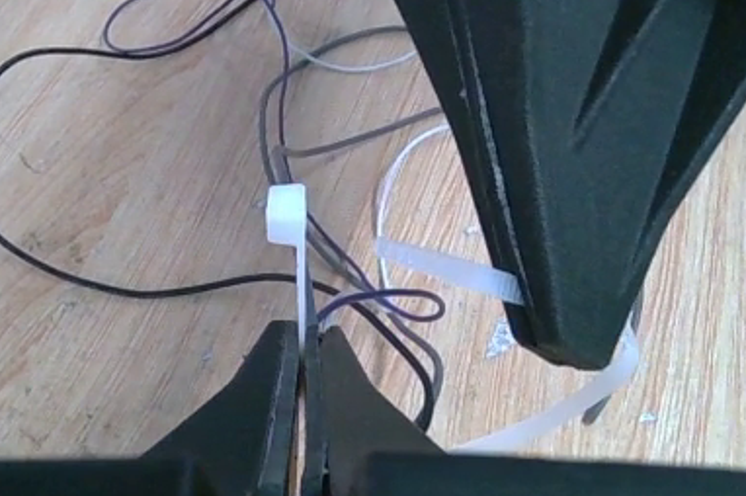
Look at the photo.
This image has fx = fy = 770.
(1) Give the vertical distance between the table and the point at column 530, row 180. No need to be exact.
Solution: 15 centimetres
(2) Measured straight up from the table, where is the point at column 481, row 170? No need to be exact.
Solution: 14 centimetres
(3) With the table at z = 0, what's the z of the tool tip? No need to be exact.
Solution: 11 centimetres
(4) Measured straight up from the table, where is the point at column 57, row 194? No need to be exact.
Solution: 0 centimetres
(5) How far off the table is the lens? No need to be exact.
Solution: 24 centimetres
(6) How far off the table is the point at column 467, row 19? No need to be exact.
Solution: 16 centimetres
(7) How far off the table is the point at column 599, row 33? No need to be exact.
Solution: 16 centimetres
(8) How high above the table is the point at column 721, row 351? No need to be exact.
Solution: 0 centimetres
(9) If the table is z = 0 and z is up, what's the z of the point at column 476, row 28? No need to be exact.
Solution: 16 centimetres
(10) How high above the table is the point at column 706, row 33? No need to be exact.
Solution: 15 centimetres
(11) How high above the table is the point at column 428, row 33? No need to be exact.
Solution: 15 centimetres
